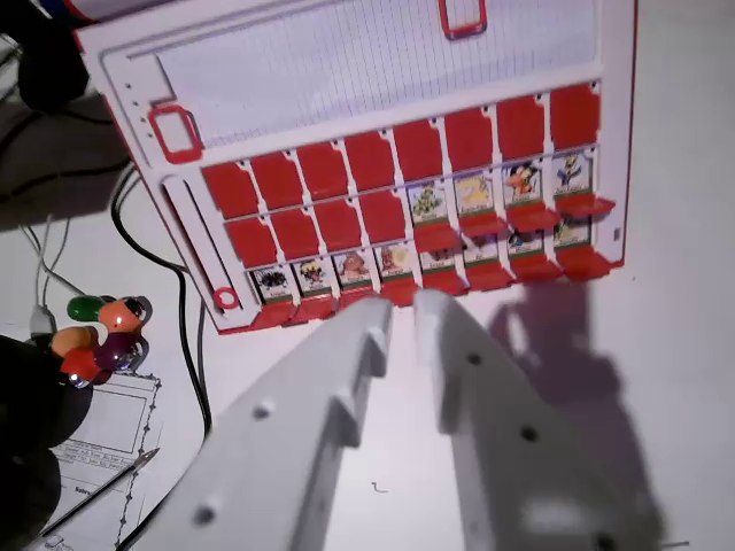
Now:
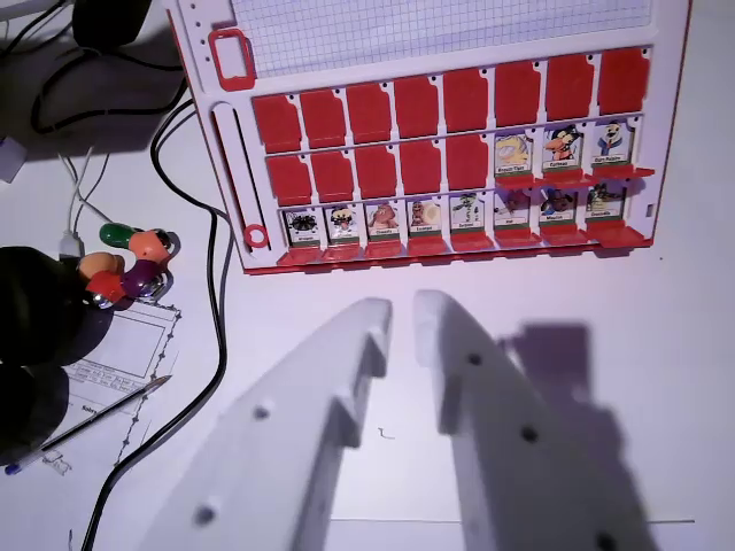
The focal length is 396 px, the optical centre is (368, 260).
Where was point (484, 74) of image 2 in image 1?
[434, 123]
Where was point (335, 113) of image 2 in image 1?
[289, 173]
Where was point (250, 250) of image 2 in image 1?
[222, 312]
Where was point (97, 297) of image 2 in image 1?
[72, 377]
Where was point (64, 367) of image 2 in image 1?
[52, 449]
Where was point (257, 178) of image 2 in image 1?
[219, 244]
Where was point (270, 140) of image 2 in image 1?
[226, 206]
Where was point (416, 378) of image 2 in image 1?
[403, 425]
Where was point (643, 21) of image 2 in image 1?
[589, 54]
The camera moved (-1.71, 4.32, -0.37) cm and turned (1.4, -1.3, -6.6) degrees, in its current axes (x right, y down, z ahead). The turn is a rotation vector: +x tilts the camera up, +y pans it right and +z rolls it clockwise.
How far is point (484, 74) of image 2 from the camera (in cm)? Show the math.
In image 1: (434, 123)
Lens distortion: small
Without the rotation = (434, 123) rotated by (-1.4, 1.3, 6.6) degrees = (457, 142)
Parallax in y = 142 - 74 = 68 px
Pixels from centre = 142 - 260 = -118 px
Depth = (focal length * move down - pixels from centre * move ahead) / parallax = (396 * 4.32 - (-118) * (-0.37)) / 68 = (1710.72 - 43.66) / 68 = 1667.06 / 68 = 24.5 cm
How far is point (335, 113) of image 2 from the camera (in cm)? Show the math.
In image 1: (289, 173)
Lens distortion: small
Without the rotation = (289, 173) rotated by (-1.4, 1.3, 6.6) degrees = (309, 176)
Parallax in y = 176 - 113 = 63 px
Pixels from centre = 176 - 260 = -84 px
Depth = (focal length * move down - pixels from centre * move ahead) / parallax = (396 * 4.32 - (-84) * (-0.37)) / 63 = (1710.72 - 31.08) / 63 = 1679.64 / 63 = 26.7 cm
